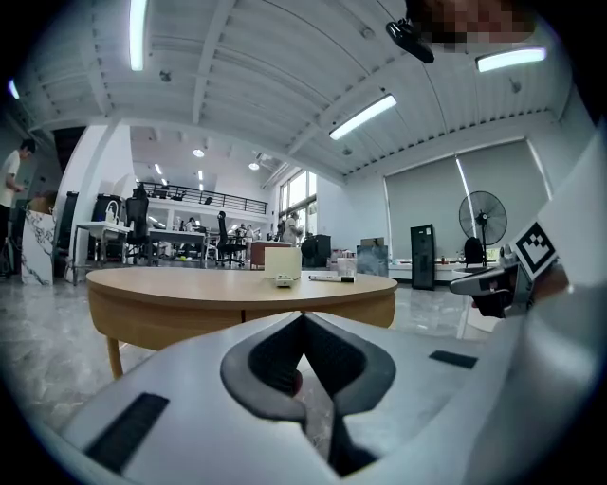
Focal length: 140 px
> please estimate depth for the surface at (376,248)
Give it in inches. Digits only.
103.8
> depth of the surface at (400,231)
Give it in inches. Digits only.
113.9
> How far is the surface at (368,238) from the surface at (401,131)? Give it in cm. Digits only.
248.6
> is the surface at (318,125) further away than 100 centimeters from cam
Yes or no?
Yes
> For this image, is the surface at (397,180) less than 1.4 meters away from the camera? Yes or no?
No
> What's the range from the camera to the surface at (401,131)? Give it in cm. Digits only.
203.9
